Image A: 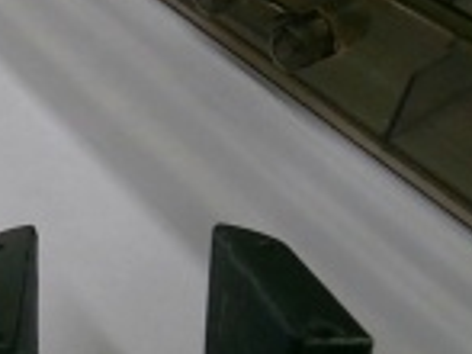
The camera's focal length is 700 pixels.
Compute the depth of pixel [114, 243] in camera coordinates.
14.0 cm.
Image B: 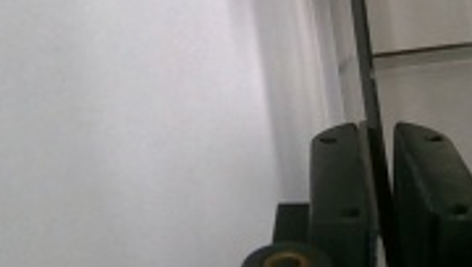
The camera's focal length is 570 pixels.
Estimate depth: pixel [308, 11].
12.4 cm.
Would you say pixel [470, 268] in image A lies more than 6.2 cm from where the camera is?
Yes.
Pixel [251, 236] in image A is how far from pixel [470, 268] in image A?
7.0 cm.
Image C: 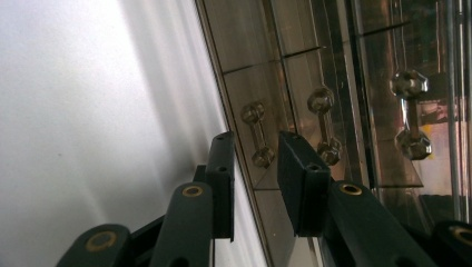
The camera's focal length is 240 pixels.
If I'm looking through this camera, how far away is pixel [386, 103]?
10.3 cm.
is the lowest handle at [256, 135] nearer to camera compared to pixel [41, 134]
No.
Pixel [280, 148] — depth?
9.3 cm.
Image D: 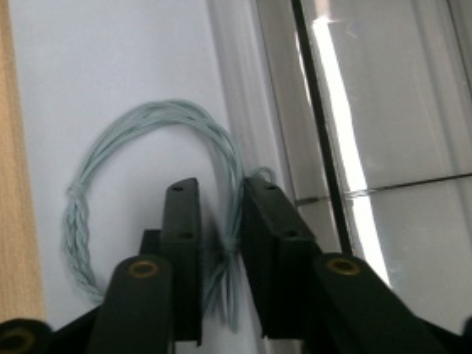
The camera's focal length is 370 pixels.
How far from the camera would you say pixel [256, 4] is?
12.4 cm.
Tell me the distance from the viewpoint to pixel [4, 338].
5.1 cm.
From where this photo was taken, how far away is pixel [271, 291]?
7.3 cm.
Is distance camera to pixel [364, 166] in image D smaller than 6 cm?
No.
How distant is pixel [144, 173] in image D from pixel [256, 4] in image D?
6.7 cm.
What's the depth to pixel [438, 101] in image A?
14.9 cm.
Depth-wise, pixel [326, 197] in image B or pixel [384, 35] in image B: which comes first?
Pixel [326, 197] in image B.
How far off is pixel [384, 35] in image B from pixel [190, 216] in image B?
5.8 cm.
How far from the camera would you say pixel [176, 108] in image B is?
12.6 cm.
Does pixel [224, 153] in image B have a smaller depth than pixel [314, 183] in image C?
No.
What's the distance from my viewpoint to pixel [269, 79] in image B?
12.5 cm.
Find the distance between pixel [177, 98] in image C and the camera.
10.5 cm.
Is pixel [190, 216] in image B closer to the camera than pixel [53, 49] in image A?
Yes.
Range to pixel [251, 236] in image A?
9.4 cm.
